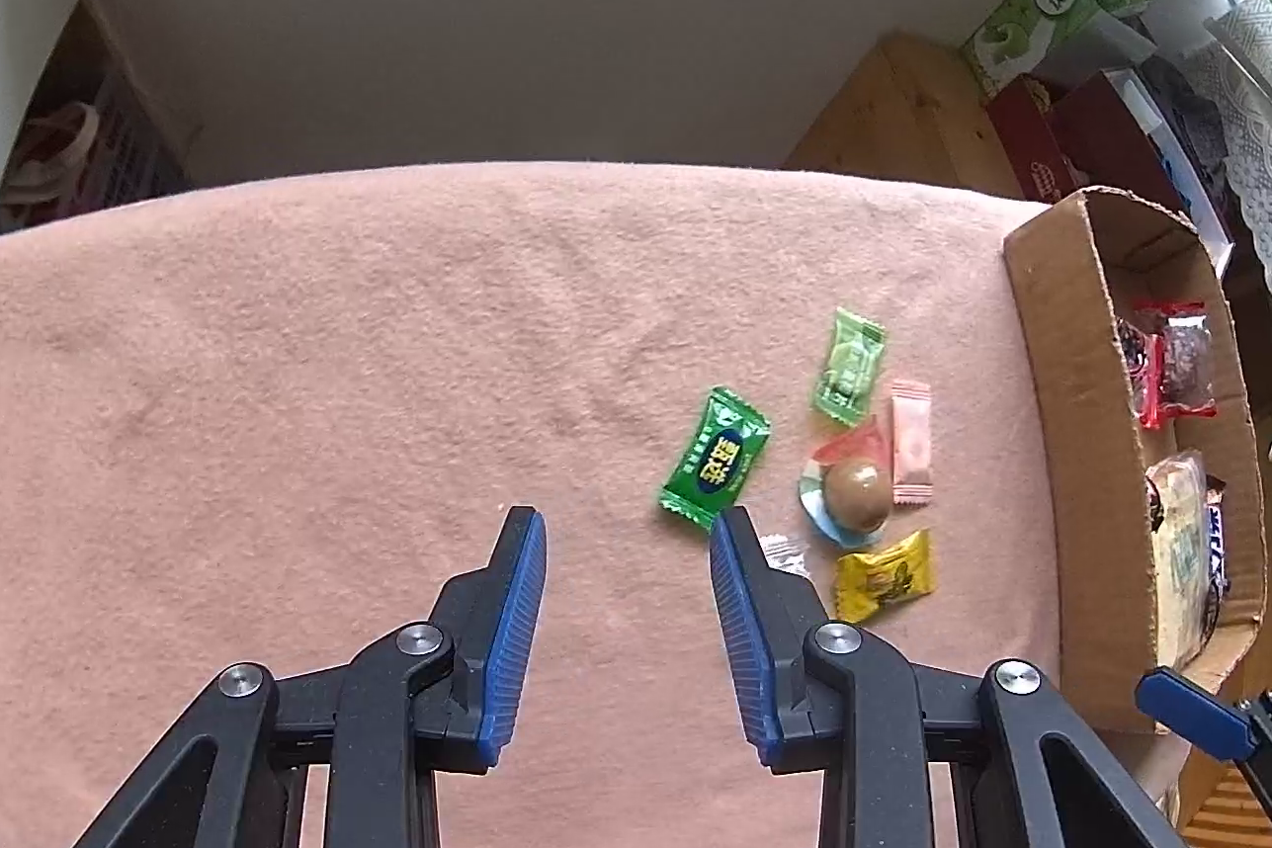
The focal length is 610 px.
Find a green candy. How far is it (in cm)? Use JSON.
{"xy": [708, 479], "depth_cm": 19.8}
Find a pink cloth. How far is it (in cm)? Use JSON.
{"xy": [158, 444], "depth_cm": 16.1}
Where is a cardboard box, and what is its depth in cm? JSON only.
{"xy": [1081, 234], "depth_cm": 21.1}
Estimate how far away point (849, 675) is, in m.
0.070
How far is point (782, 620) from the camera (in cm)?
8.3
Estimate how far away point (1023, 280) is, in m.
0.256
